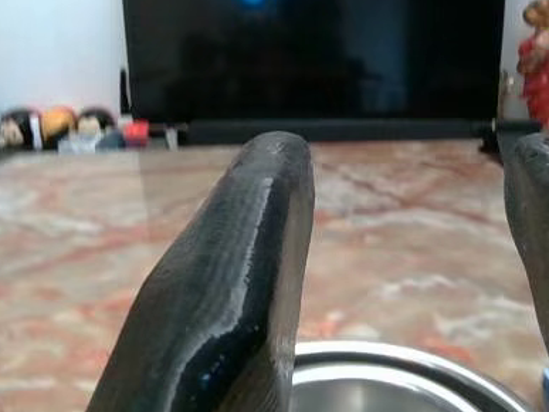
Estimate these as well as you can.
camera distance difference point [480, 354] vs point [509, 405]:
0.112 m
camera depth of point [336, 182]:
0.736 m
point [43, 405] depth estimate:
0.334 m
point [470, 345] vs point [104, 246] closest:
point [470, 345]
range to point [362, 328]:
0.391 m
